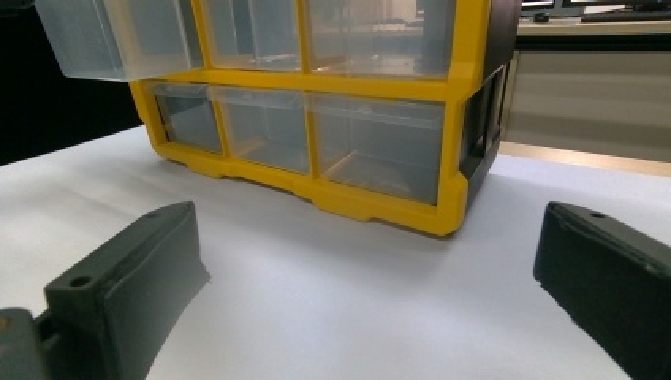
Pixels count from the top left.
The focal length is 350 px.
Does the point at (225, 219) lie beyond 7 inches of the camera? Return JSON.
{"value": true}
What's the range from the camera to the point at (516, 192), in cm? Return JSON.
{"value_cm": 32.5}
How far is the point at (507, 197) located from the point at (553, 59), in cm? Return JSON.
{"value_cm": 92.5}
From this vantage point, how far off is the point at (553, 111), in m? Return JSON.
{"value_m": 1.066}
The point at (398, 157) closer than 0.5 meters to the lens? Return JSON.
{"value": true}
